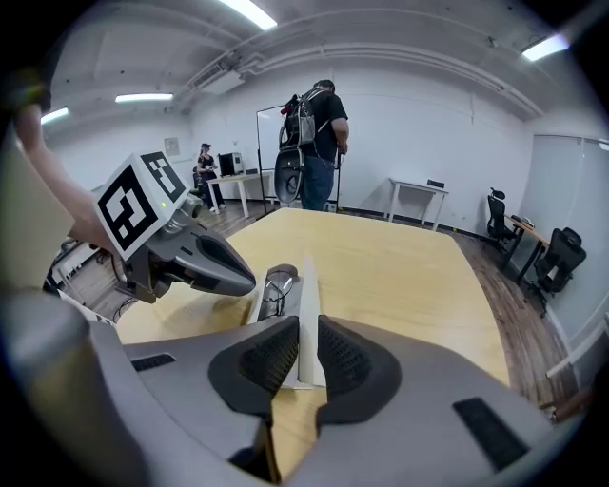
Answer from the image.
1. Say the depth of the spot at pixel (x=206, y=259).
136 mm or so.
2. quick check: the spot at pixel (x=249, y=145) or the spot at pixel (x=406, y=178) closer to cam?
It's the spot at pixel (x=406, y=178).
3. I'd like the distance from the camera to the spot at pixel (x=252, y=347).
Close to 64 mm.
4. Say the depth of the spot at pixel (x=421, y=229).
The depth is 392 mm.
